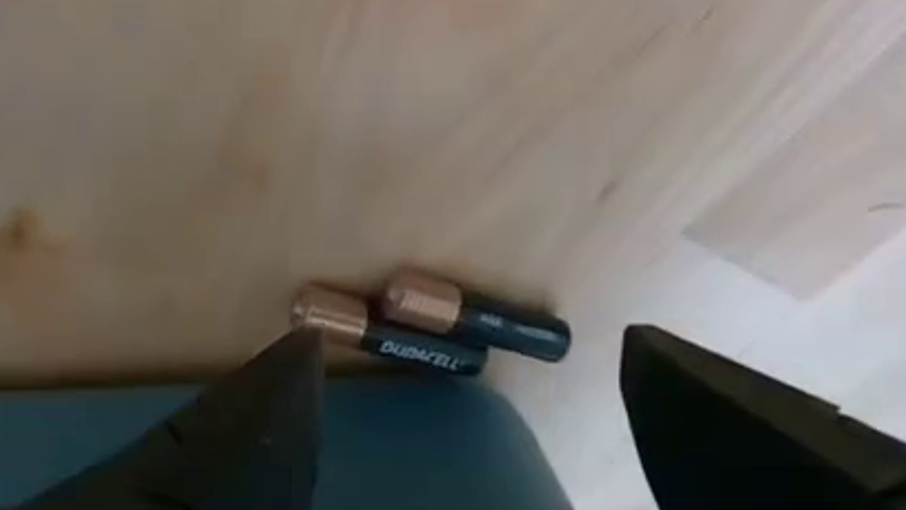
Estimate how much forward motion is left before the fingertips come level with the small battery at (359, 335). -> 3.4 centimetres
Does the hand's line of travel pass the small battery at (359, 335) at a distance of 1 centimetre or less? -> No
